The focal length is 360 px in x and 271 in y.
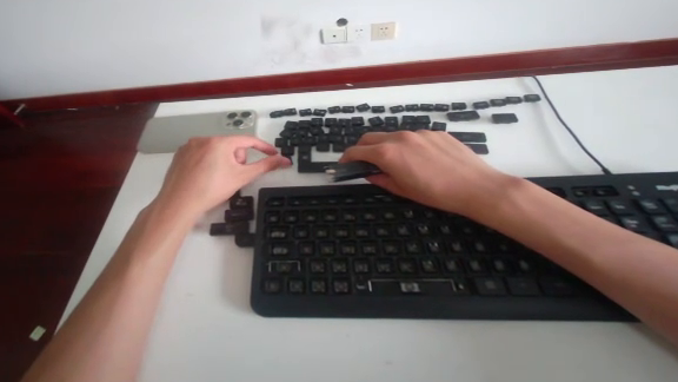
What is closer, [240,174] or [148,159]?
[240,174]

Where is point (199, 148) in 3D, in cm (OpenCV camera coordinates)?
(-14.1, -5.3, 35.6)

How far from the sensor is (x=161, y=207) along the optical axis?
1.112 feet

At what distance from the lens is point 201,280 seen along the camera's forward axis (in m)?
0.374

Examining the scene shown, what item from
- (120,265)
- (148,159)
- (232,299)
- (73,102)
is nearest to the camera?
(120,265)

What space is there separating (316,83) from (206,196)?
125.2 centimetres

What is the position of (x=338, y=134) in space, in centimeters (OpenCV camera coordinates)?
(0.1, -9.1, 45.5)

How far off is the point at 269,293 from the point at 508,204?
22.2cm

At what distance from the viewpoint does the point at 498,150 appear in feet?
1.421

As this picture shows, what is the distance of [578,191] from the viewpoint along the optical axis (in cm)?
39.5

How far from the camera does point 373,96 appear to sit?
486 millimetres

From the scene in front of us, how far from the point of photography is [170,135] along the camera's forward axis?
469 millimetres

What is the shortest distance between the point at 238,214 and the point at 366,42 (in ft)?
3.694

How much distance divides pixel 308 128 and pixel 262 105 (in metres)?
0.088

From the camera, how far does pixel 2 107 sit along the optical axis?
147.3cm

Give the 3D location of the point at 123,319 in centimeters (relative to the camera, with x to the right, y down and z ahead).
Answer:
(-17.0, 12.9, 31.6)

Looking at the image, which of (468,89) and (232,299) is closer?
(232,299)

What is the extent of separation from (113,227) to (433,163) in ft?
1.166

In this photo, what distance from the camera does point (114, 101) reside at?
1.633 meters

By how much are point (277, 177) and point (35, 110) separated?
1.957 metres

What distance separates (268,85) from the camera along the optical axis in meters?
1.493

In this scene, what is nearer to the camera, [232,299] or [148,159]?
[232,299]

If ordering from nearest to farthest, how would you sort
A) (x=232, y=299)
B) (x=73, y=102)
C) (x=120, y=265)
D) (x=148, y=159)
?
(x=120, y=265) → (x=232, y=299) → (x=148, y=159) → (x=73, y=102)
